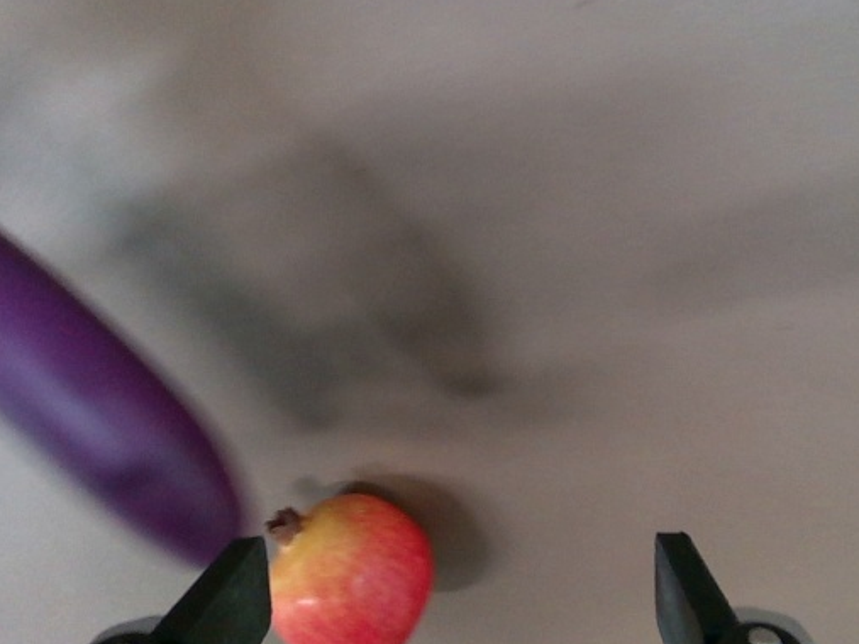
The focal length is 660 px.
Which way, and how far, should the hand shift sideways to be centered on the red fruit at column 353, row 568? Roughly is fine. Left 5 centimetres
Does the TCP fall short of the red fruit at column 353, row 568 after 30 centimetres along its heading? No
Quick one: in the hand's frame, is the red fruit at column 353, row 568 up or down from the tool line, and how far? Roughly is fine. Down 6 centimetres
